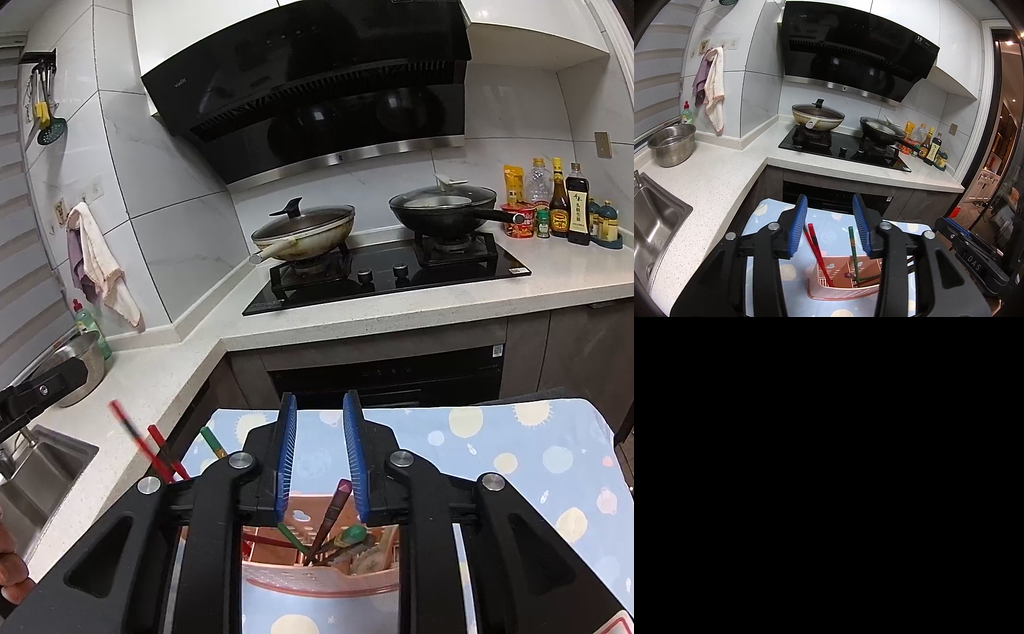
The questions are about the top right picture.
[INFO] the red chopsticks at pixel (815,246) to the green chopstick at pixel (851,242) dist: 57 mm.
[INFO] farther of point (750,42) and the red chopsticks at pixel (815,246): Point (750,42).
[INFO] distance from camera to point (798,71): 895 mm.
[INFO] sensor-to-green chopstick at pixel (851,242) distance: 208 mm.
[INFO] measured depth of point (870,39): 582 mm.
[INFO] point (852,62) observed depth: 811 mm.
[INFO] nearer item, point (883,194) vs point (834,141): Point (883,194).
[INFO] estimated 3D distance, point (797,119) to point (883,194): 619 mm.
